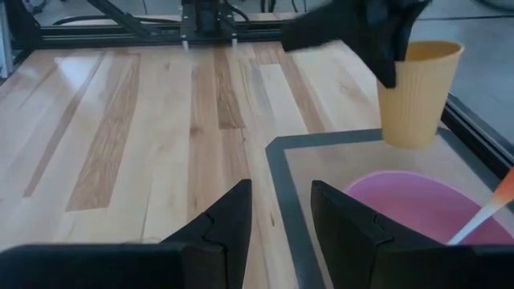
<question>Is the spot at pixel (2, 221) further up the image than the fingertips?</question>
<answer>No.</answer>
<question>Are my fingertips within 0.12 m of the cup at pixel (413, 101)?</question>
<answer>No.</answer>
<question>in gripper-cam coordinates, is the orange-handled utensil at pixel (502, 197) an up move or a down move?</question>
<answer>Down.</answer>
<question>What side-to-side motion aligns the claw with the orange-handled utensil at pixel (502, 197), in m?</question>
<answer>0.20 m right.</answer>
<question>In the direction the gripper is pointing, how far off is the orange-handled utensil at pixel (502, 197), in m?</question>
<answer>Approximately 0.10 m.</answer>
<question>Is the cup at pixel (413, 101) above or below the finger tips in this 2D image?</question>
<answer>Above.</answer>
